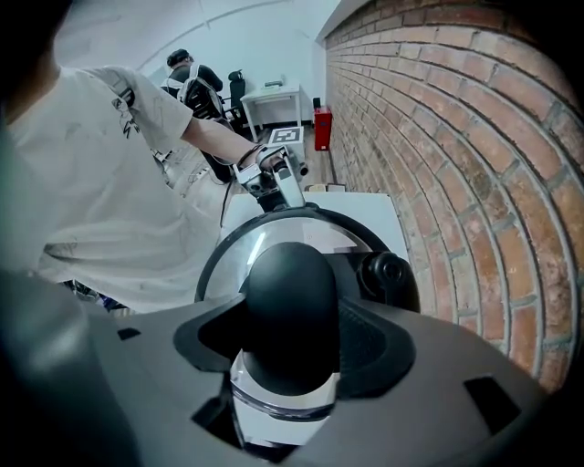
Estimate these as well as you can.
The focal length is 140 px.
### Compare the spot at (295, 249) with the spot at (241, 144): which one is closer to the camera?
the spot at (295, 249)

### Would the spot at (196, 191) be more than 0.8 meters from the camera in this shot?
yes

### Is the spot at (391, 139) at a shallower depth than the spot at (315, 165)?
yes

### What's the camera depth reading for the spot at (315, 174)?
~1.6 meters

